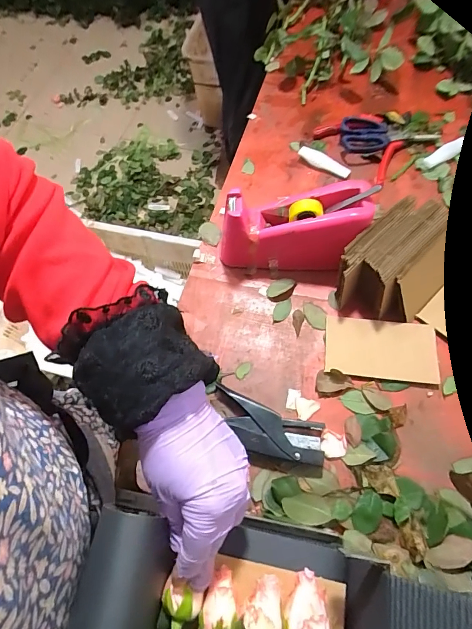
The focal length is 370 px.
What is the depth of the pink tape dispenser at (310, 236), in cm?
51.5
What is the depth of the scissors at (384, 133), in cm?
63.6
